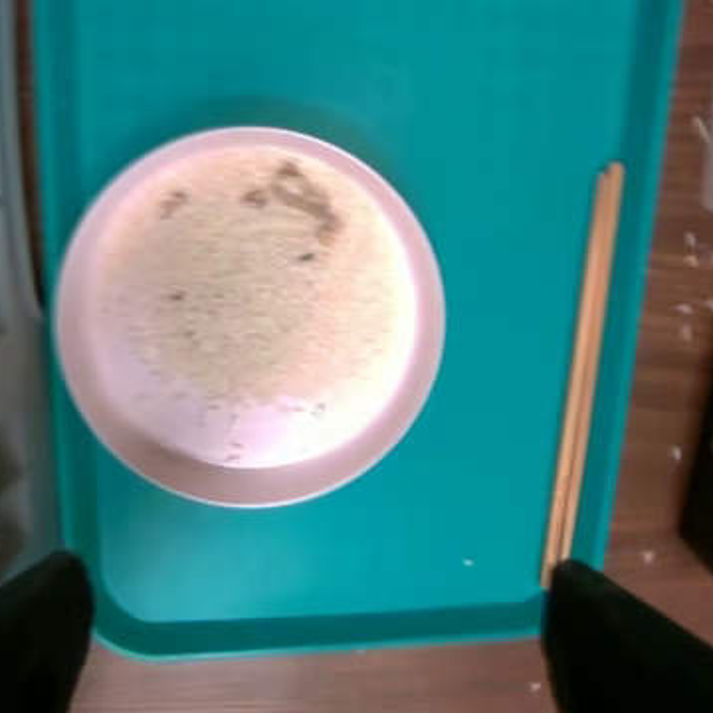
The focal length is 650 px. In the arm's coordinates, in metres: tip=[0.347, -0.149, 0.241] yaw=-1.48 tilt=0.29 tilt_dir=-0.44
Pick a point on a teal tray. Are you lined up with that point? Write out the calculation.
Teal tray: at (488, 96)
Where the gripper would land: (248, 329)
Error right in the image: about 0.121 m
Error up in the image: about 0.117 m
Image right, in the arm's axes = (cos(yaw), sin(yaw)) = (cos(-1.48), sin(-1.48)) = (0.091, -0.996)
Image up, in the arm's axes = (-sin(yaw), cos(yaw)) = (0.996, 0.091)
Move = error right * image right + error up * image up = 0.121 * (0.091, -0.996) + 0.117 * (0.996, 0.091) = (0.128, -0.110) m
New position = tip + move = (0.347, -0.149) + (0.128, -0.110) = (0.475, -0.259) m
Distance to move = sqrt(0.128^2 + (-0.110)^2) = 0.169 m
Lined up (within 0.02 m)? 0.169 >= 0.02, so no
